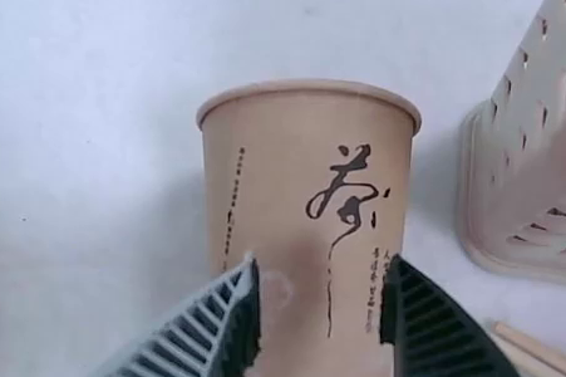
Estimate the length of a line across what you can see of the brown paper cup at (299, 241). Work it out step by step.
True size ~ 5.1 cm
Endpoints: (210, 241), (400, 241)
Size in the image = 400 - 210 = 190 px
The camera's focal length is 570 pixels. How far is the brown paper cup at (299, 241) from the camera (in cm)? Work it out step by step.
Distance = focal length * true size / size in the image = 570 * 5.1 / 190 = 15.3 cm
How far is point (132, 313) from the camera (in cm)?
21.2
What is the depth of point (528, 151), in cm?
15.2
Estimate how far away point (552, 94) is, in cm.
13.7
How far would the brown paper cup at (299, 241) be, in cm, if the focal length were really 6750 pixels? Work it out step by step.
Distance = focal length * true size / size in the image = 6750 * 5.1 / 190 = 181.2 cm
